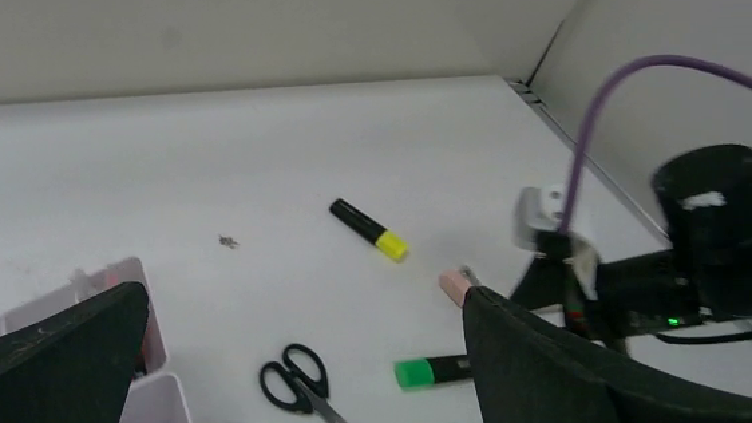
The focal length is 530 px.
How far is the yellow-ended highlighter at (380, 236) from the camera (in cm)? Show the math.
Real size ≈ 10.5 cm
Edges: (335, 202), (405, 255)
Apparent size = √((405 − 335)² + (255 − 202)²) = 88 px
Depth = focal length × real size ÷ apparent size = 530 × 10.5 ÷ 88 = 63.2 cm
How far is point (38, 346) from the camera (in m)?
0.095
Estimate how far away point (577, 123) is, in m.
0.966
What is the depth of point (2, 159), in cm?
56.1
